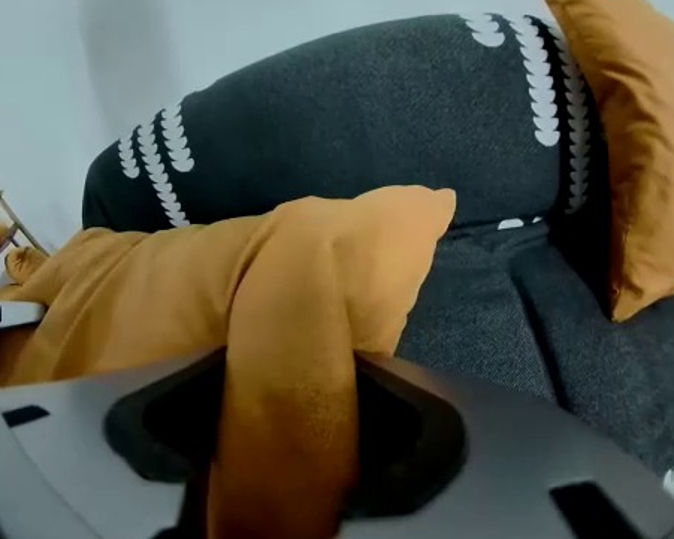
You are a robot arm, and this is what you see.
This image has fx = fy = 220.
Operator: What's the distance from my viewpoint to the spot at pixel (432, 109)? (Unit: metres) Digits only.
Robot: 0.229
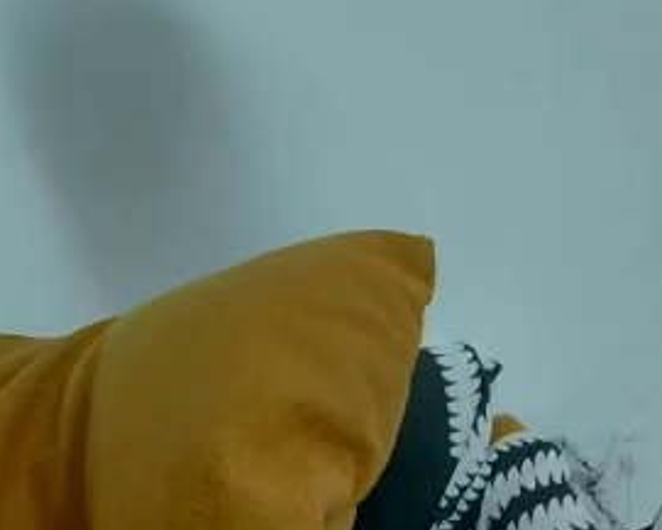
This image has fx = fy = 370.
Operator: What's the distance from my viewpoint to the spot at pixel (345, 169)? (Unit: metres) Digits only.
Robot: 0.415
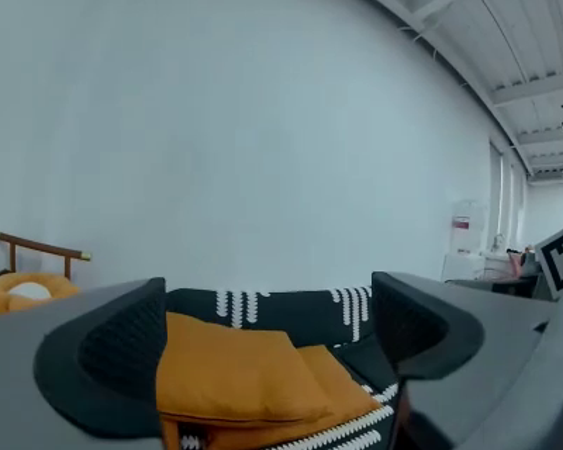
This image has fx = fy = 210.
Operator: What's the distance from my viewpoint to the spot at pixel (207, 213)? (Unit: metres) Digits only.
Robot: 0.854
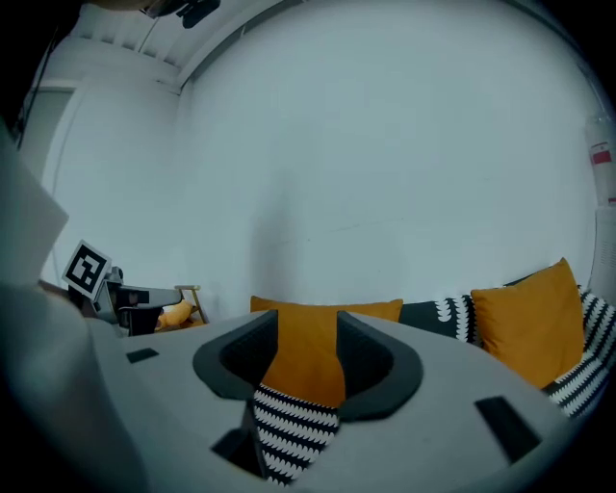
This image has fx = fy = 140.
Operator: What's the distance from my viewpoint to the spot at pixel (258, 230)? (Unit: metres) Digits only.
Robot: 0.635
